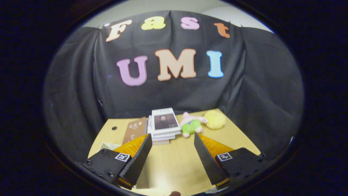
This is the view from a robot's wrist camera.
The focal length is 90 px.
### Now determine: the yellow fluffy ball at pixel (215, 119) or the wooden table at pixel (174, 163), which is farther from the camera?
yellow fluffy ball

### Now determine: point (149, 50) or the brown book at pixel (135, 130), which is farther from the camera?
point (149, 50)

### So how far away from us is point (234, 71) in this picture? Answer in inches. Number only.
30.8

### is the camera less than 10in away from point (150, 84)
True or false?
false

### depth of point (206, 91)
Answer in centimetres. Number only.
86.7

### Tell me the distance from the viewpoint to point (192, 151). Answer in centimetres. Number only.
43.0

